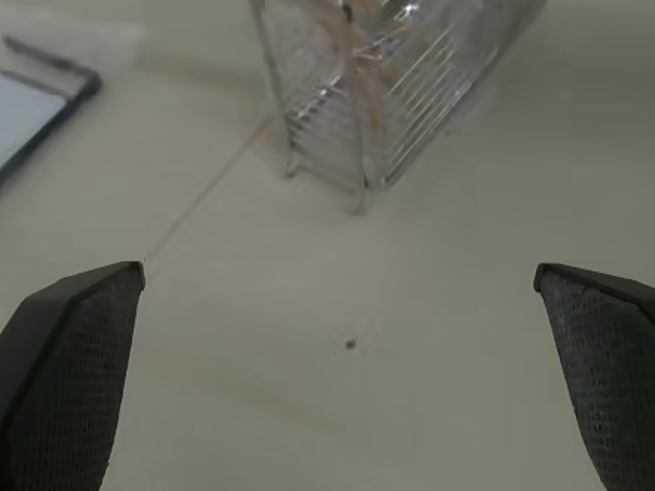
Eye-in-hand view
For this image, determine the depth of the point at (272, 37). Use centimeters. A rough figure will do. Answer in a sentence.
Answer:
The range from the camera to the point at (272, 37) is 29 cm.
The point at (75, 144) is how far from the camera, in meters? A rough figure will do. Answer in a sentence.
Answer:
The camera sees the point at (75, 144) at a depth of 0.41 m.
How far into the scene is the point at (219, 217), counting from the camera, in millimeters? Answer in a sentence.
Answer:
Seen from the camera, the point at (219, 217) lies at a depth of 357 mm.
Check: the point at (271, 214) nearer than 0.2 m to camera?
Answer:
no
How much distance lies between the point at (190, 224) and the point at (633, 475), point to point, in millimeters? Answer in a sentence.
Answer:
Between the point at (190, 224) and the point at (633, 475), the distance is 308 mm.
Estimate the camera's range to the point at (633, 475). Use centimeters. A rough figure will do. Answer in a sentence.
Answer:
Measured from the camera, the point at (633, 475) is 8 cm away.
